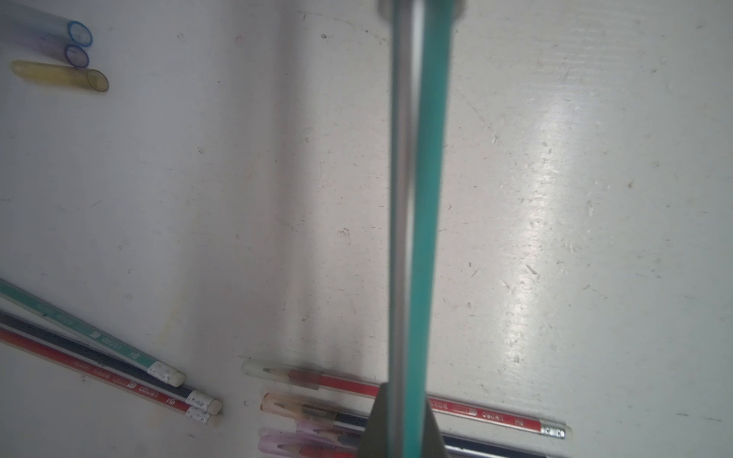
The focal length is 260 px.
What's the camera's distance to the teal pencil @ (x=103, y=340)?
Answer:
approximately 0.167 meters
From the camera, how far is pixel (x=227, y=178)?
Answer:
approximately 0.147 meters
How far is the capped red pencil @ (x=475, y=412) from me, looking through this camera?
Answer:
approximately 0.153 meters
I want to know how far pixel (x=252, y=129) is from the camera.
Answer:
approximately 0.142 meters
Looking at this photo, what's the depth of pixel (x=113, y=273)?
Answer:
approximately 0.161 meters
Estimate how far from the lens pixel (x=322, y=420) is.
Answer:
approximately 0.163 meters
